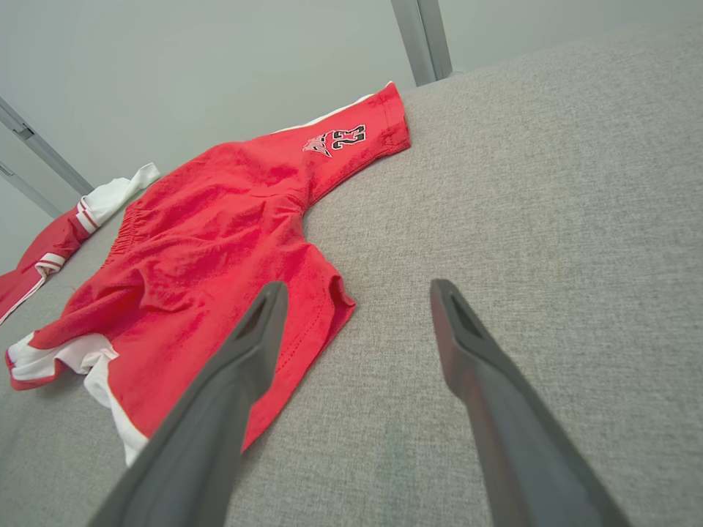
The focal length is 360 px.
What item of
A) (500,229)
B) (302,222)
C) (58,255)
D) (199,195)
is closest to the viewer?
(500,229)

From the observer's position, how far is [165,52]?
665 millimetres

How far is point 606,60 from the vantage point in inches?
9.73

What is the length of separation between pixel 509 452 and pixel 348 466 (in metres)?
0.101

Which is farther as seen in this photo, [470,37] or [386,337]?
[470,37]

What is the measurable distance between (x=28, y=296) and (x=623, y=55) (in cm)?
61.7

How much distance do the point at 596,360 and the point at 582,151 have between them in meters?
0.120

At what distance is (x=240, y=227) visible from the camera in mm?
254

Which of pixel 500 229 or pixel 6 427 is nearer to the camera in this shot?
pixel 500 229

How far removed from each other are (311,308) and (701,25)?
12.73 inches

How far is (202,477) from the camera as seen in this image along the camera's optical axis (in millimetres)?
57

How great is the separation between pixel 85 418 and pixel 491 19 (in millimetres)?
698

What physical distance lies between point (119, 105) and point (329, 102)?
1.554ft

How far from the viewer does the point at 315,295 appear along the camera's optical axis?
19.2 centimetres

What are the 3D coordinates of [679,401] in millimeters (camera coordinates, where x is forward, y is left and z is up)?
(114, -105, -44)

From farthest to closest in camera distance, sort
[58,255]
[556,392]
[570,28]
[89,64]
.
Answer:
1. [89,64]
2. [570,28]
3. [58,255]
4. [556,392]

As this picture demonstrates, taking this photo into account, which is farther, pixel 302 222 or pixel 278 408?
pixel 302 222

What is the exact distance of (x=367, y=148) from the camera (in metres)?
0.267

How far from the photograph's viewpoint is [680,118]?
7.21 inches

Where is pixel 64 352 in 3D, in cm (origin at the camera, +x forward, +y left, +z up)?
(24.3, 19.9, -6.2)

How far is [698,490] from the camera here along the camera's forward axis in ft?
0.328

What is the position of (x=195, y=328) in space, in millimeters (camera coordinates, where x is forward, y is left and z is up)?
(214, 93, -39)

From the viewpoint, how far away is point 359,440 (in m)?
0.148
